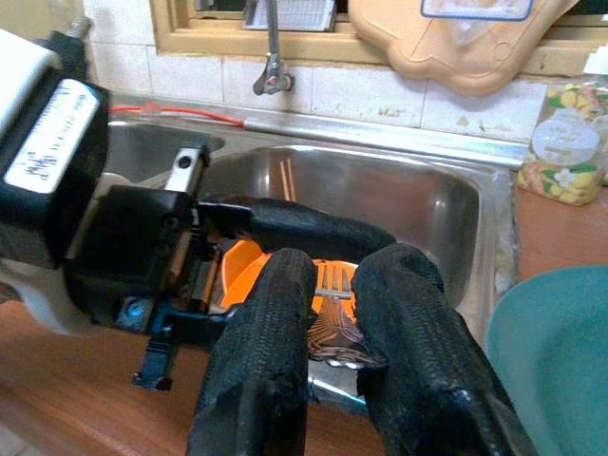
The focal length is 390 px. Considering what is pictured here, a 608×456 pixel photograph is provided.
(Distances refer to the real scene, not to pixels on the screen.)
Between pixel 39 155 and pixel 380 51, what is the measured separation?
1.918 ft

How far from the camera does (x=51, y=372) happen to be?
0.210 meters

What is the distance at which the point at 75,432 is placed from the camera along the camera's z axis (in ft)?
0.586

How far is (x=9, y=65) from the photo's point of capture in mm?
94

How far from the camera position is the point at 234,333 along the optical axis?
0.068m

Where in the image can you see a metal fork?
(333, 285)

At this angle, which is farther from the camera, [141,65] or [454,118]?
[141,65]

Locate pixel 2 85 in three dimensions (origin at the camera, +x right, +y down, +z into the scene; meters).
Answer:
(-0.072, -0.033, 0.091)

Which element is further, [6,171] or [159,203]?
[159,203]

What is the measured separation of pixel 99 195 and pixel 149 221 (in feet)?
0.077

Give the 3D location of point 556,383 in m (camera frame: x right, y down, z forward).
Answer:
(0.123, 0.078, 0.185)

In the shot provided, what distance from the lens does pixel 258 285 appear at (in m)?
0.084

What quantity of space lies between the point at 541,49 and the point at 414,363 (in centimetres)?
57.8

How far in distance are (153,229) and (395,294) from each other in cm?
9.5

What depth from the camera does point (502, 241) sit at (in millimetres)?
337

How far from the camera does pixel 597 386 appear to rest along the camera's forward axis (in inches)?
7.40

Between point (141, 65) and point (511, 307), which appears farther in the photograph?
point (141, 65)

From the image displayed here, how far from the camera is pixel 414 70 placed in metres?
0.554
